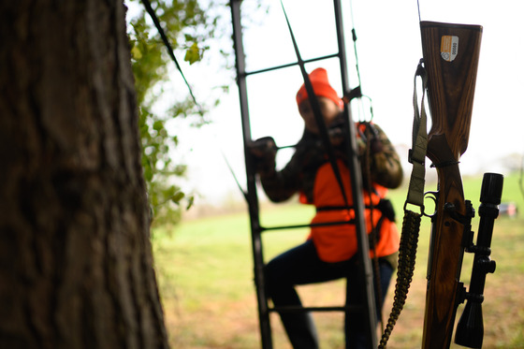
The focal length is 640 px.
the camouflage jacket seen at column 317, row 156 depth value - 3.15 m.
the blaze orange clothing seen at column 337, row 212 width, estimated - 0.47 m.
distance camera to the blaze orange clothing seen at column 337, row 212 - 3.02 m.
